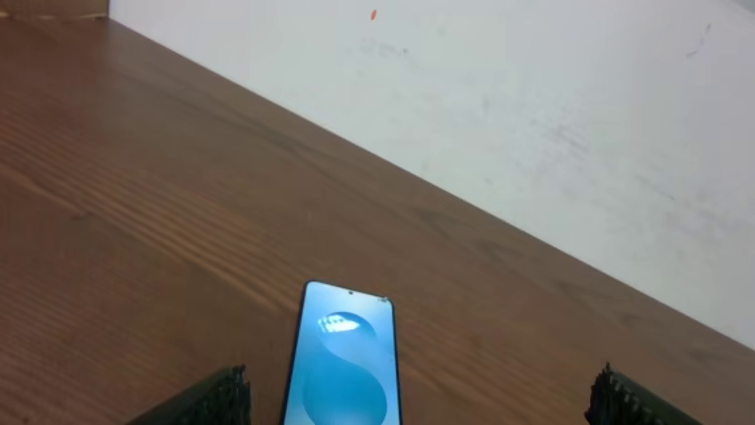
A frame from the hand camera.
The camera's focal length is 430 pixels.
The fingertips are 16.9 cm off the table.
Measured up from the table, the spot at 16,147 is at 0.0 cm.
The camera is 24.2 cm above the table.
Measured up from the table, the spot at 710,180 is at 17.9 cm.
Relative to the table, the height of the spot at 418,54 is 14.8 cm.
